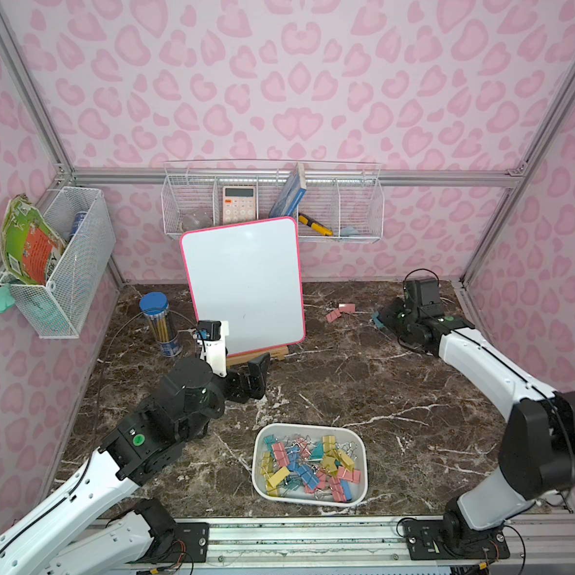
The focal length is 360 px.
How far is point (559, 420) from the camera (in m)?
0.45
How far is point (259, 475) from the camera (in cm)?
82.6
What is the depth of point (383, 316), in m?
0.82
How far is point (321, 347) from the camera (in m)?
1.06
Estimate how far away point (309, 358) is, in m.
1.04
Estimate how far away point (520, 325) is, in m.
1.02
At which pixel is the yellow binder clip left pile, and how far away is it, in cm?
(273, 476), 77.7 cm
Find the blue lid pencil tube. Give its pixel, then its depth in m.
(154, 305), 0.906 m
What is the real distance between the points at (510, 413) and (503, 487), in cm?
13.0
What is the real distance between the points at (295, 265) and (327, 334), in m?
0.28
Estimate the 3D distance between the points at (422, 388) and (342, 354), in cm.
22.8
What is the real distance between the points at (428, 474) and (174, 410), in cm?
65.0
